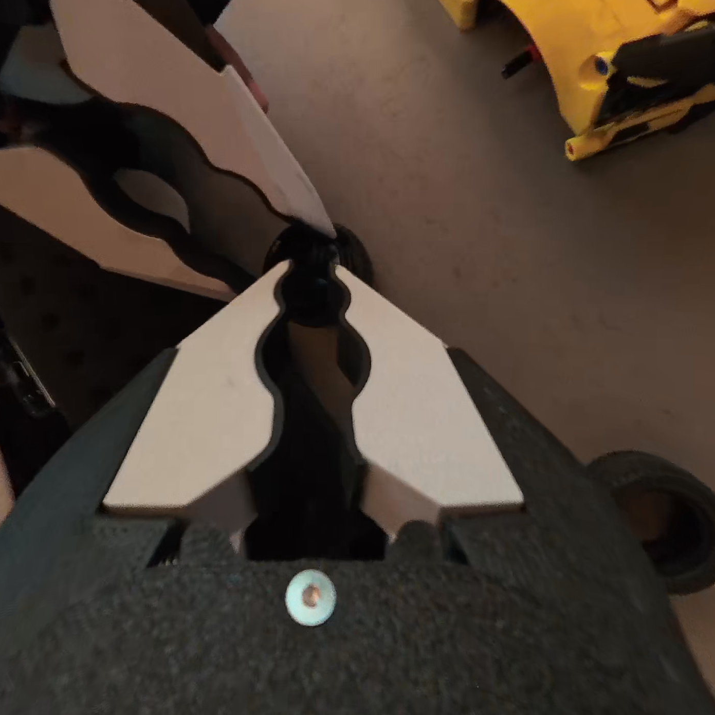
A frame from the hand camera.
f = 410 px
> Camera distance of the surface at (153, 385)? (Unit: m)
0.083
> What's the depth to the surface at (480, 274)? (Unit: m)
0.174
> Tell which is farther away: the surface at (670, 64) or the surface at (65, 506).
surface at (670, 64)
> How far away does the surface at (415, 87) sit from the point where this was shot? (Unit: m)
0.166
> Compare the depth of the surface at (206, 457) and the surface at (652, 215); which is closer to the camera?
surface at (206, 457)
